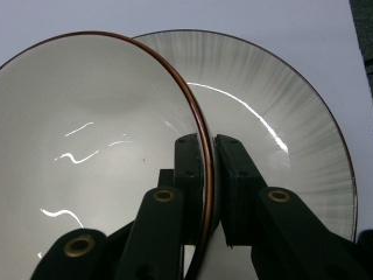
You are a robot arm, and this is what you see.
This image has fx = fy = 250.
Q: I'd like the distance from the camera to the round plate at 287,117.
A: about 141 mm
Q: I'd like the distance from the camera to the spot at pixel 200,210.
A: about 75 mm
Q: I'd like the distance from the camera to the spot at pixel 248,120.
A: about 153 mm
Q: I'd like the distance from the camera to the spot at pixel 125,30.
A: about 205 mm
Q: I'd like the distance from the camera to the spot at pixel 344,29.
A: about 168 mm
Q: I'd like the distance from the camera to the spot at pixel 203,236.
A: about 70 mm
